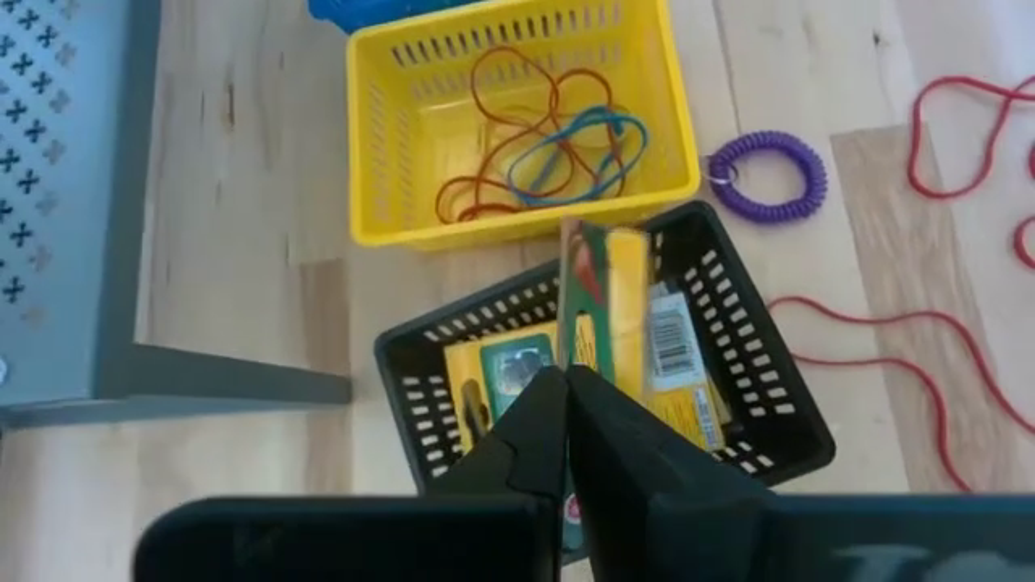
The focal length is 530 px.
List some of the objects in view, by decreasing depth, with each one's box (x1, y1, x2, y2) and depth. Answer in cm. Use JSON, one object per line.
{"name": "yellow plastic basket", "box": [346, 0, 700, 249], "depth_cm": 29.8}
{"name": "blue string", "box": [506, 107, 650, 207], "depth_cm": 28.4}
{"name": "purple coiled wristband", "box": [708, 131, 828, 225], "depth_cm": 26.7}
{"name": "black plastic basket", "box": [375, 202, 836, 491], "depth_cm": 20.9}
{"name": "gray perforated metal stand", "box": [0, 0, 351, 425], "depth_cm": 15.3}

